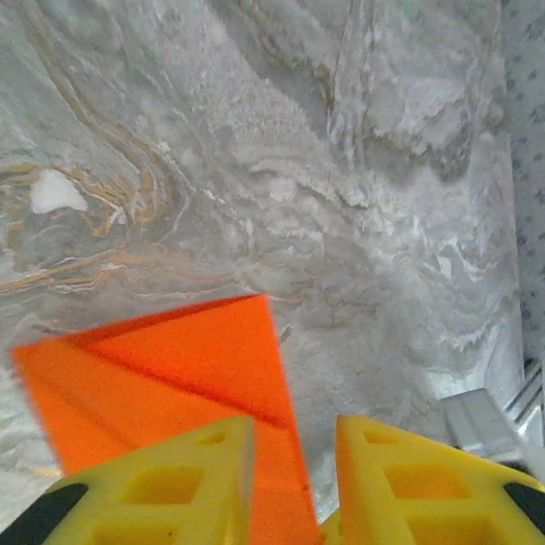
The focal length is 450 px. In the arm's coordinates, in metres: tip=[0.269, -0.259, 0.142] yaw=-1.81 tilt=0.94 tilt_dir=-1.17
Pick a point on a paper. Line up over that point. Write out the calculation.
Paper: pixel (168, 386)
Spot straight below the gripper: (99, 383)
Offset right in the image ≈ 0.019 m
Offset up in the image ≈ -0.003 m
Image right, in the arm's axes = (cos(yaw), sin(yaw)) = (cos(-1.81), sin(-1.81)) = (-0.237, -0.972)
Image up, in the arm's axes = (-sin(yaw), cos(yaw)) = (0.972, -0.237)
Move = offset right · image right + offset up · image up = 0.019 · (-0.237, -0.972) + (-0.003) · (0.972, -0.237) = (-0.007, -0.018) m
Goal = tip + move = (0.269, -0.259) + (-0.007, -0.018) = (0.262, -0.277) m
Length of the move = √((-0.007)² + (-0.018)²) = 0.019 m
Already lined up (within 0.02 m)? 0.019 < 0.02, so yes
